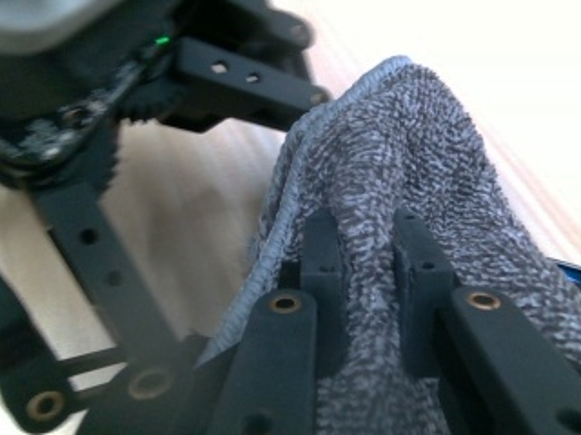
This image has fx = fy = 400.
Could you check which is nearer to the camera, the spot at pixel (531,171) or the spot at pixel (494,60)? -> The spot at pixel (531,171) is nearer the lens.
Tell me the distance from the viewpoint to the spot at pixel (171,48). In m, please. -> It's roughly 0.101 m from the lens.
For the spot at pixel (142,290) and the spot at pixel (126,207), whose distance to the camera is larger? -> The more distant is the spot at pixel (126,207).
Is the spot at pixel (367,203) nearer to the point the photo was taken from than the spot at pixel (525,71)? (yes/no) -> yes
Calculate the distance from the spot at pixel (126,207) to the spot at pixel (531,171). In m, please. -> Straight line: 0.168 m.
